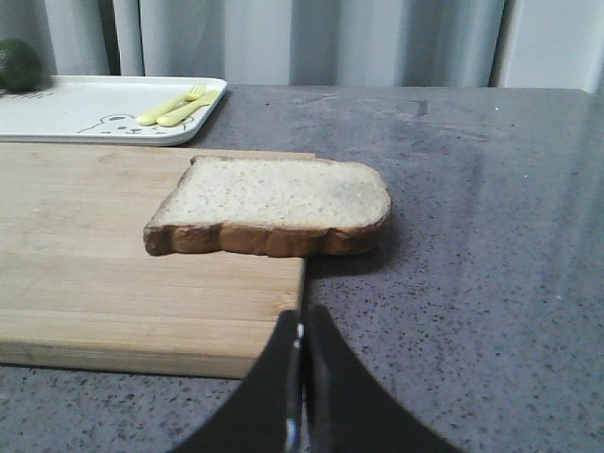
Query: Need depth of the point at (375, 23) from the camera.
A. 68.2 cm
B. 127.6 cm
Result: A. 68.2 cm
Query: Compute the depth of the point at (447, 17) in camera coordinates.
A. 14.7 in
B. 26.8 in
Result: B. 26.8 in
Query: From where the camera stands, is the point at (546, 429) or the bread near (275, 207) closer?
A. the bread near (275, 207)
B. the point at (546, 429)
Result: B. the point at (546, 429)
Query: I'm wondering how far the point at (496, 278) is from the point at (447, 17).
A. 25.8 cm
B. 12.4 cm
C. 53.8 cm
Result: C. 53.8 cm
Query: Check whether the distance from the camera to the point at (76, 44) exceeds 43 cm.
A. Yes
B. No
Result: A. Yes
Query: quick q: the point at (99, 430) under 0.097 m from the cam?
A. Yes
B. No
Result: B. No
